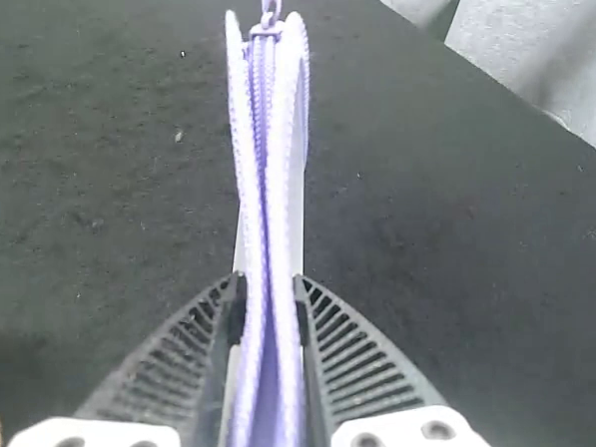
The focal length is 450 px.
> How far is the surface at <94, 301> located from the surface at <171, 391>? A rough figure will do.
198 mm
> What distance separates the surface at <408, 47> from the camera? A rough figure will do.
460 mm
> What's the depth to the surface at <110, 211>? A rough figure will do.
304 mm
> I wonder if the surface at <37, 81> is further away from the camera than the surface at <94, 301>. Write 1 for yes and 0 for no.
1
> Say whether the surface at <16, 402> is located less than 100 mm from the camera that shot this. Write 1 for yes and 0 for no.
0
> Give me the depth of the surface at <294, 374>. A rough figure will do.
115 mm
